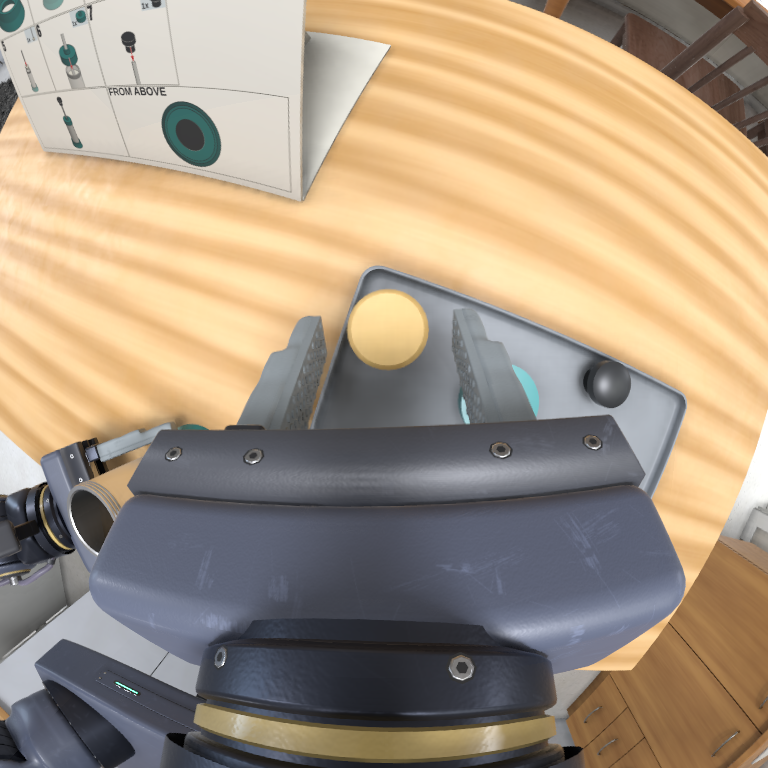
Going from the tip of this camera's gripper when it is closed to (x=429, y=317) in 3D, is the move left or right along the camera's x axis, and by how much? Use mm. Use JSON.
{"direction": "right", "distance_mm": 33}

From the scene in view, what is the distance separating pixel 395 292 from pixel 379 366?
0.04 m

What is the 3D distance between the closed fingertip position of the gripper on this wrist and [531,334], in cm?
16.2

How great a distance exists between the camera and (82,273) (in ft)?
0.97

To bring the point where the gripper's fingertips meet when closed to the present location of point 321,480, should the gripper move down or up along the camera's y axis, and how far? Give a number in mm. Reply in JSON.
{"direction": "down", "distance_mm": 41}

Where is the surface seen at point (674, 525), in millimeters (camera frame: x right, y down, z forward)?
(303, 147, 288)

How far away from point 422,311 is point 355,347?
38 mm

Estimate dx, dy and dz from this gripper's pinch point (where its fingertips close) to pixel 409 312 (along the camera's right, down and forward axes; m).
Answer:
(0.011, -0.012, 0.020)

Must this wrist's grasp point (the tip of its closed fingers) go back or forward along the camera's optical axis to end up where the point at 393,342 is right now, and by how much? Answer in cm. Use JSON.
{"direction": "forward", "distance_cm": 2.1}

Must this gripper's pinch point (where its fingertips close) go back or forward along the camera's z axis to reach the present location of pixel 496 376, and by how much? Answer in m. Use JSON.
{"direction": "back", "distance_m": 0.050}

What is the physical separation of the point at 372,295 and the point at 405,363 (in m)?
0.04

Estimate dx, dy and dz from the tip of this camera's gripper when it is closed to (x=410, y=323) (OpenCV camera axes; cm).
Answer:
(1.1, -0.7, 2.0)

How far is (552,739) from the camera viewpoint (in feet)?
3.45

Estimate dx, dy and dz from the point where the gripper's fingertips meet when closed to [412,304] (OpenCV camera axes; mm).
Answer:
(12, -16, 19)

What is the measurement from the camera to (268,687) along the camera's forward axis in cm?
3.2

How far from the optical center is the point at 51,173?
0.29m

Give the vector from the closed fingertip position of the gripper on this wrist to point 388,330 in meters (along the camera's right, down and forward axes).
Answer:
(0.000, -0.003, 0.021)

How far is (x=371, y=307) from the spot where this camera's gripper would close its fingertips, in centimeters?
2.6

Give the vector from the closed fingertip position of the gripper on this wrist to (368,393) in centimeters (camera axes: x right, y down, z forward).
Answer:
(-1.4, 3.0, 12.6)

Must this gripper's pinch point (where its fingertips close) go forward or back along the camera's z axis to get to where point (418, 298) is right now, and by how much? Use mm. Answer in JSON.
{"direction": "forward", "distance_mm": 117}
